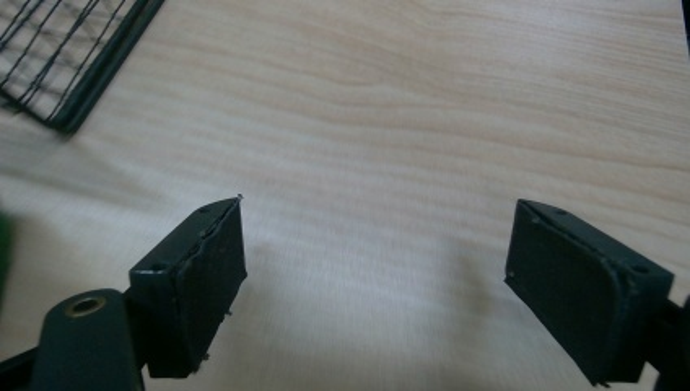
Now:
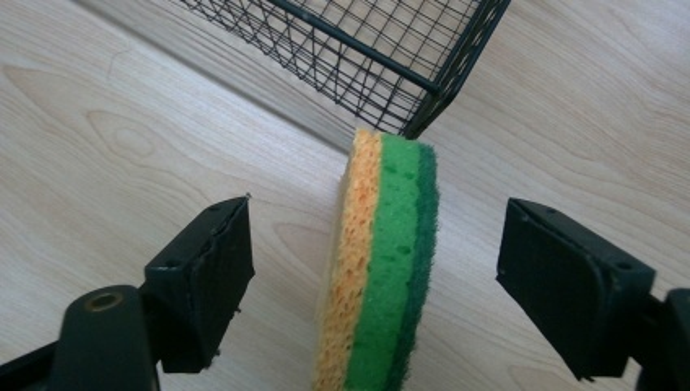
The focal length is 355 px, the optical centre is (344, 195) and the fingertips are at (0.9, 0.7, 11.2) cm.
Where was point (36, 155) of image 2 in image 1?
out of view
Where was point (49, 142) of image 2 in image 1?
out of view
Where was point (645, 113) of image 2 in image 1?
[428, 16]
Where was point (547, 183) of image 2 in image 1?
[308, 129]
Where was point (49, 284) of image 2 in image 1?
out of view
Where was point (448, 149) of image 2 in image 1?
[144, 119]
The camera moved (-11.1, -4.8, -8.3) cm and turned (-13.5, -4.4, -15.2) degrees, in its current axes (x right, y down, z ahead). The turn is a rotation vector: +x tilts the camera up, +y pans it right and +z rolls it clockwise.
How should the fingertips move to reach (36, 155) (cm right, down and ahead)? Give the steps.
Same point in image 1: out of view, so can't triangulate
Depth by eye ≈ 19.9 cm
Right of the camera = (x - centre x) * depth / focal length = (36 - 344) * 19.9 / 355 = -17.3 cm
Down from the camera = (y - centre y) * depth / focal length = (155 - 195) * 19.9 / 355 = -2.2 cm
Offset = (right, down, depth) - fingertips = (-17.3, -2.2, 19.9) - (0.9, 0.7, 11.2) = (-18.2, -2.9, 8.7) cm
Between the fingers? no
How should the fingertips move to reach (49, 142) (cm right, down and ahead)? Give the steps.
Same point in image 1: out of view, so can't triangulate
Depth by eye ≈ 20.0 cm
Right of the camera ≈ -16.8 cm
Down from the camera ≈ -3.0 cm
Offset = (right, down, depth) - fingertips = (-16.8, -3.0, 20.0) - (0.9, 0.7, 11.2) = (-17.7, -3.7, 8.8) cm
Between the fingers? no
